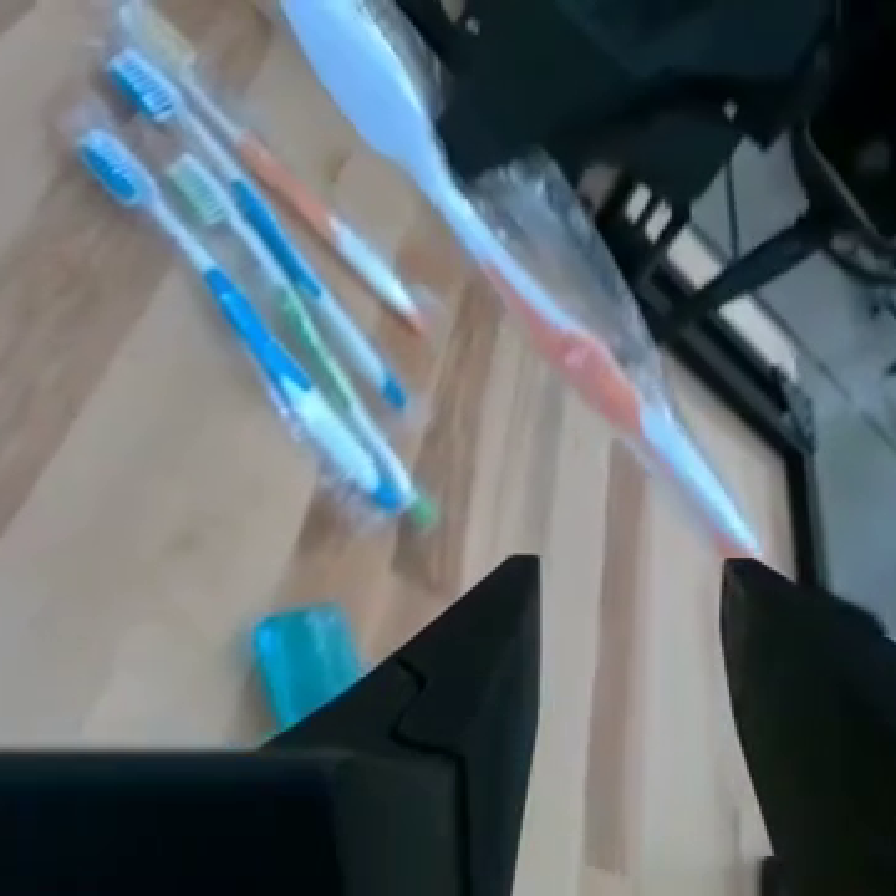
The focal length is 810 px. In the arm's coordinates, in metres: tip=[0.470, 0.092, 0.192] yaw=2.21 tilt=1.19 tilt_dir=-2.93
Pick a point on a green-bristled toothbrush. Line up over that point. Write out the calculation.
Green-bristled toothbrush: at (192, 177)
Where the gripper would land: (60, 821)
Gap right in the picture ≈ -0.040 m, after correcting for the viewing angle (in raw pixels, the point is right of the landing spot)
Gap up in the picture ≈ 0.240 m
Picture right, in the arm's axes = (cos(yaw), sin(yaw)) = (cos(2.21), sin(2.21)) = (-0.597, 0.803)
Picture up, in the arm's axes = (-sin(yaw), cos(yaw)) = (-0.803, -0.597)
Move = gap right · picture right + gap up · picture up = -0.040 · (-0.597, 0.803) + 0.240 · (-0.803, -0.597) = (-0.169, -0.175) m
Goal = tip + move = (0.470, 0.092) + (-0.169, -0.175) = (0.301, -0.083) m
Length of the move = √((-0.169)² + (-0.175)²) = 0.243 m
Lined up before moving (within 0.02 m)? 0.243 ≥ 0.02, so no
